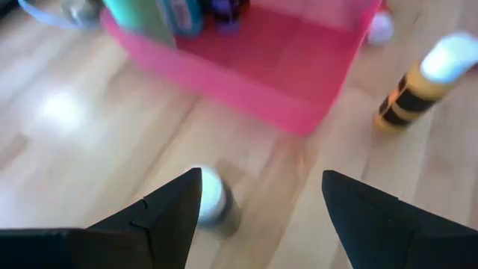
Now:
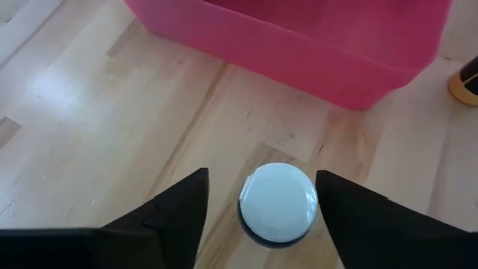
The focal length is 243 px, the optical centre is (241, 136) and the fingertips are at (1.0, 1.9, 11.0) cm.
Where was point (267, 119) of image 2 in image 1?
[228, 141]
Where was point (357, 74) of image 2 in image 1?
[287, 110]
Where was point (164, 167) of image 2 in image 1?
[143, 176]
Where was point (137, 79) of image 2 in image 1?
[128, 105]
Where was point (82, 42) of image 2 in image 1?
[87, 74]
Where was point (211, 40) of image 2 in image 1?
[187, 78]
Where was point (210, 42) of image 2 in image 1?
[186, 79]
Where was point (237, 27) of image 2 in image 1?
[201, 71]
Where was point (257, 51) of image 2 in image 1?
[219, 88]
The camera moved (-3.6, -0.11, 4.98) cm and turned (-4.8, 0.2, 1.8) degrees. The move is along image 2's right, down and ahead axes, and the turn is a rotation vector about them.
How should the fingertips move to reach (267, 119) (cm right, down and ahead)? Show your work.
In image 1: (228, 141)
Lens distortion: small
Corrected for the turn = (228, 141) rotated by (4.8, -0.2, -1.8) degrees = (227, 121)
Shift in x = 227 - 267 = -40 px
Pixels from centre = 227 - 241 = -14 px
Depth = (focal length * move right - pixels from centre * move ahead) / shift = (243 * (-3.6) - (-14) * 4.98) / (-40) = (-874.8 - (-69.72)) / (-40) = -805.08 / (-40) = 20.1 cm
Right of the camera = (x - centre x) * depth / focal length = (267 - 241) * 20.1 / 243 = 2.2 cm
Down from the camera = (y - centre y) * depth / focal length = (119 - 136) * 20.1 / 243 = -1.4 cm
Offset = (right, down, depth) - fingertips = (2.2, -1.4, 20.1) - (1.0, 1.9, 11.0) = (1.2, -3.3, 9.1) cm
If I closed now, would that point be between the fingertips? no
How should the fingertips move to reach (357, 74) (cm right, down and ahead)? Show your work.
In image 1: (287, 110)
Lens distortion: small
Corrected for the turn = (287, 110) rotated by (4.8, -0.2, -1.8) degrees = (286, 88)
Shift in x = 286 - 357 = -71 px
Pixels from centre = 286 - 241 = 45 px
Depth = (focal length * move right - pixels from centre * move ahead) / shift = (243 * (-3.6) - 45 * 4.98) / (-71) = (-874.8 - 224.1) / (-71) = -1098.9 / (-71) = 15.5 cm
Right of the camera = (x - centre x) * depth / focal length = (357 - 241) * 15.5 / 243 = 7.4 cm
Down from the camera = (y - centre y) * depth / focal length = (74 - 136) * 15.5 / 243 = -4.0 cm
Offset = (right, down, depth) - fingertips = (7.4, -4.0, 15.5) - (1.0, 1.9, 11.0) = (6.4, -5.9, 4.5) cm
If I closed now, would that point be between the fingertips? no
